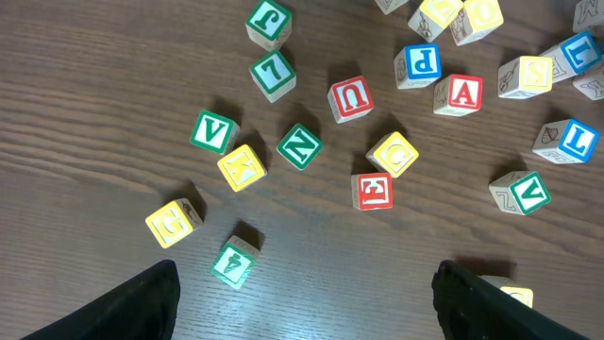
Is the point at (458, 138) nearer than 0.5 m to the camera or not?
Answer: Yes
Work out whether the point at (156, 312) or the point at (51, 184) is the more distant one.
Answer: point at (51, 184)
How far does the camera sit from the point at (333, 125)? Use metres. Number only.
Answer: 0.291
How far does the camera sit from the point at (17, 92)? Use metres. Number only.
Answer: 0.281
